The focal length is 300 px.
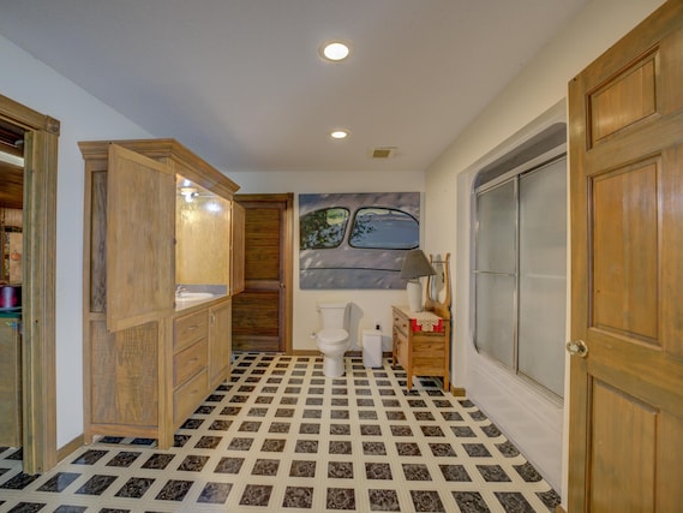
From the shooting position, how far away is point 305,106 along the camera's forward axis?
219cm

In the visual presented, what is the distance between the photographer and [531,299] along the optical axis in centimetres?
212

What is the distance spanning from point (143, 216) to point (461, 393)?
2.97 m

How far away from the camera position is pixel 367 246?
3.91 meters

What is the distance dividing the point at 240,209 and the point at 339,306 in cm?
162

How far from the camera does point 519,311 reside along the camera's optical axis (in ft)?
7.36

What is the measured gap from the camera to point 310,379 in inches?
125

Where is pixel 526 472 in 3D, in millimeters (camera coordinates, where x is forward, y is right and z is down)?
(1853, 1091, 1287)

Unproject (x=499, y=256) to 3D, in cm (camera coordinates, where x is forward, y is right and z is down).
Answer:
(250, 126, 0)

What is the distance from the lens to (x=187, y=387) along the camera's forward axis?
2224 mm

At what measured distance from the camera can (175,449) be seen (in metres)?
1.94

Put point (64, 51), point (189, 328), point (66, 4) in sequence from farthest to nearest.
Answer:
point (189, 328) → point (64, 51) → point (66, 4)

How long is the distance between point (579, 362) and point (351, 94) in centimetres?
194

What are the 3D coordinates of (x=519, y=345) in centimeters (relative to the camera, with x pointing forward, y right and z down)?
(223, 126, 64)

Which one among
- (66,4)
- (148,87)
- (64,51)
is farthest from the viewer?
(148,87)

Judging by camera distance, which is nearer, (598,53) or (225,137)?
(598,53)

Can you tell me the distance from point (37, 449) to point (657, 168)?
3190 mm

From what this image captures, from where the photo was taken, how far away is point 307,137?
278 centimetres

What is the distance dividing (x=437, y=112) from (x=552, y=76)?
841mm

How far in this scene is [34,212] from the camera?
1.64 metres

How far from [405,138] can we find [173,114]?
1991 mm

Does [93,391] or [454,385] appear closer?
[93,391]

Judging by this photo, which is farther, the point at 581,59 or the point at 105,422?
the point at 105,422
